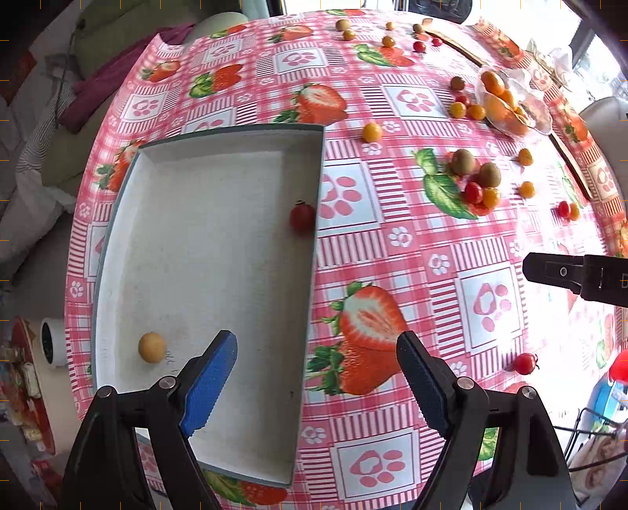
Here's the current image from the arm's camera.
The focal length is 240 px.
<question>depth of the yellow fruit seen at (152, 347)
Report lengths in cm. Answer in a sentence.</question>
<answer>It's 16.0cm away.</answer>
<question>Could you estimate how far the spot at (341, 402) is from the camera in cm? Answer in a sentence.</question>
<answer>The depth is 16.5cm.</answer>
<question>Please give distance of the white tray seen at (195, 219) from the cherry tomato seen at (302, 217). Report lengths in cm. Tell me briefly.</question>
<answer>roughly 10.5cm</answer>
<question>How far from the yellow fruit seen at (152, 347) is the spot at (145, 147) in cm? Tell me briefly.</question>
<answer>About 21.0cm.</answer>
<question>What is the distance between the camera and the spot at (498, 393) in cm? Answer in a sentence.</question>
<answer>It's about 5.7cm away.</answer>
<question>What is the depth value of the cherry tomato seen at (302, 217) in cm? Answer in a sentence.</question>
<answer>I'd estimate 18.5cm.</answer>
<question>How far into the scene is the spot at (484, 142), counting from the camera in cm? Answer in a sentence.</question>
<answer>It's about 21.6cm away.</answer>
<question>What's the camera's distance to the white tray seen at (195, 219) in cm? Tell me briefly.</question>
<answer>Approximately 20.8cm.</answer>
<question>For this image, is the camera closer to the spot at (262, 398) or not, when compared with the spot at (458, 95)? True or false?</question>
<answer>true</answer>
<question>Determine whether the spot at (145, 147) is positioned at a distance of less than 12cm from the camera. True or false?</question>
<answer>false</answer>
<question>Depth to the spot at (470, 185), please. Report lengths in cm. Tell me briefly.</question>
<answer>About 18.8cm from the camera.</answer>
